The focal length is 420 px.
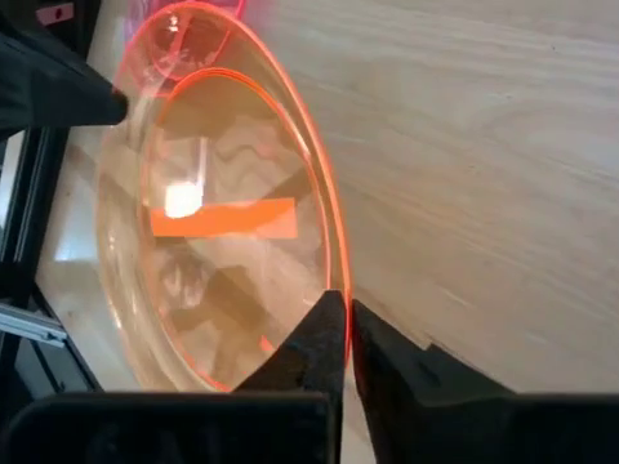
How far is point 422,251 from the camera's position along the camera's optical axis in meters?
0.201

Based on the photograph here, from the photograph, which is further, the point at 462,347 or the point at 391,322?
the point at 391,322

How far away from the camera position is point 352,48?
0.756 feet

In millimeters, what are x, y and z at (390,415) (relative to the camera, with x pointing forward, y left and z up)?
(69, -13, -31)

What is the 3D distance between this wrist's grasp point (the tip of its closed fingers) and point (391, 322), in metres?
0.109

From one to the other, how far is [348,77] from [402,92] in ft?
0.117

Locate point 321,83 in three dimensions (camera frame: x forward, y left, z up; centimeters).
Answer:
(24.2, -0.7, 8.6)

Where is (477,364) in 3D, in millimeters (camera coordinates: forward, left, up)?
(184, -74, -58)

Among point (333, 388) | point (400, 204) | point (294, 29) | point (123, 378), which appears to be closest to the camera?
point (333, 388)

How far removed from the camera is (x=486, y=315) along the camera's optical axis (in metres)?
0.183

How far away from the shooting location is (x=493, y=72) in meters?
0.186

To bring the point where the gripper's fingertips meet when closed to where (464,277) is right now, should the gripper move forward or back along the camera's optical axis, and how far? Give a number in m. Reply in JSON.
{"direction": "forward", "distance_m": 0.080}

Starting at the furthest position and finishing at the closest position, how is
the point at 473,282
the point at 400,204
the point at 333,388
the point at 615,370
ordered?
1. the point at 400,204
2. the point at 473,282
3. the point at 615,370
4. the point at 333,388

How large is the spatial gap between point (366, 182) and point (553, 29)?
10.3 cm

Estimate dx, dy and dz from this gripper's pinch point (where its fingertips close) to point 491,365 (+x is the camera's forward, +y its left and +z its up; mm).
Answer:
(72, -71, -38)

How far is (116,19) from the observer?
39.4 centimetres

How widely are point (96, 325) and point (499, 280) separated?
0.367m

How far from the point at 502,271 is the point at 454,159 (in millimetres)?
55

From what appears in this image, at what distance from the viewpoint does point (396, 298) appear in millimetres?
209

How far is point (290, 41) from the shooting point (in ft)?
0.845

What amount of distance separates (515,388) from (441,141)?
0.114 meters

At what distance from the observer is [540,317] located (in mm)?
170

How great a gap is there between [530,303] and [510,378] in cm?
3.3

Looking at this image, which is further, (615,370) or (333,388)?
(615,370)

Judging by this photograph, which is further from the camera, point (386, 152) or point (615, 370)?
point (386, 152)

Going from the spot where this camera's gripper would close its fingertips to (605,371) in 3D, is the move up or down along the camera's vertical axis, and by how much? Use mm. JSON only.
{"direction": "down", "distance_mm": 33}

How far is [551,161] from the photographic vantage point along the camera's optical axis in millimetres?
171
